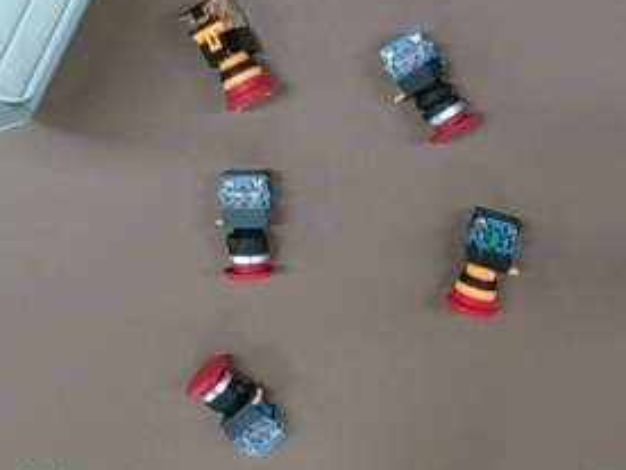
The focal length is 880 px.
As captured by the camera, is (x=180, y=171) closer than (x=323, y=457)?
Yes

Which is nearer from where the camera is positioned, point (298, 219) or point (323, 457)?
point (298, 219)

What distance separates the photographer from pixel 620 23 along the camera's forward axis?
602mm

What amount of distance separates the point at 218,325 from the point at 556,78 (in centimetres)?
31.3

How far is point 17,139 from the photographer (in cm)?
66.2

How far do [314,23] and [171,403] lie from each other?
1.027 ft

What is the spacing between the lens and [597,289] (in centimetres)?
65.1

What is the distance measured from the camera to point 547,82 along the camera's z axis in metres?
0.617

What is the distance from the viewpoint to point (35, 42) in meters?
0.596

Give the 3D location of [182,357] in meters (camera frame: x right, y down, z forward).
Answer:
(-0.099, 0.094, 0.694)

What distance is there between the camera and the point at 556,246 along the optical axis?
0.646 meters

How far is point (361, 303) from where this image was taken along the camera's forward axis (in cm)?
67.0

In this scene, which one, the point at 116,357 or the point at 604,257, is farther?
the point at 116,357

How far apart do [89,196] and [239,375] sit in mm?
177

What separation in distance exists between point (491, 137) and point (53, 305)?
0.355 metres

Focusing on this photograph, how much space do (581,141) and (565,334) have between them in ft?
0.488

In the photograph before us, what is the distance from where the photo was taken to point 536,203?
0.639 metres

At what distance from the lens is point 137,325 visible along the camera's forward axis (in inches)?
27.20

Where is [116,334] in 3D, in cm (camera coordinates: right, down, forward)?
(-14.9, 7.6, 69.4)

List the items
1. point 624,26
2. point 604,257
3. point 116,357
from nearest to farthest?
point 624,26, point 604,257, point 116,357

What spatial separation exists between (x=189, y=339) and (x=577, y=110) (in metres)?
0.339

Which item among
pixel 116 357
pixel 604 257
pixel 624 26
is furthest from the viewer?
pixel 116 357

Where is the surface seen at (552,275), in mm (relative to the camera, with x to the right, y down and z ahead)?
(180, 31, 652)
